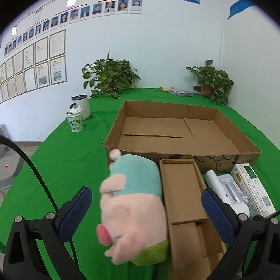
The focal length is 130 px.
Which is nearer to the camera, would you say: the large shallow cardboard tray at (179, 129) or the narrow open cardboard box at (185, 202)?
narrow open cardboard box
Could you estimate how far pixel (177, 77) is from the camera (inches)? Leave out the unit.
47.5
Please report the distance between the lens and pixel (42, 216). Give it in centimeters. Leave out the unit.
19.4
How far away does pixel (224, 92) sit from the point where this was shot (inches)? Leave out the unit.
38.3
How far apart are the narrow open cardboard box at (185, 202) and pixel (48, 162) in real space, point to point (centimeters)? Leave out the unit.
39.6
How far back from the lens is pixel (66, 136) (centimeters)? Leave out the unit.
46.5
